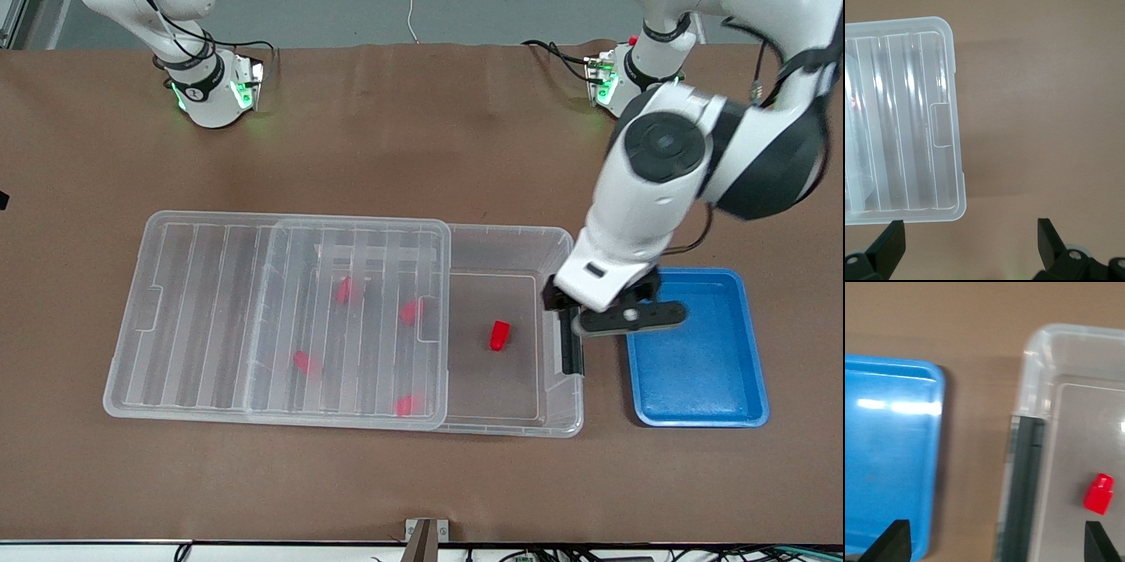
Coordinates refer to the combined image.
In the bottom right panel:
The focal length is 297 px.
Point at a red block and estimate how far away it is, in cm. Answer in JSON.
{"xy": [1100, 493], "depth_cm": 43.9}
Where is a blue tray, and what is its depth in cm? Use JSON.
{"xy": [861, 446], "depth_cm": 51.6}
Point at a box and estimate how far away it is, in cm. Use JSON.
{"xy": [1036, 361], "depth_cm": 31.9}
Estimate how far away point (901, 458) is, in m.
0.509
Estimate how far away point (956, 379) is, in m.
0.499
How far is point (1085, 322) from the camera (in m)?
0.477
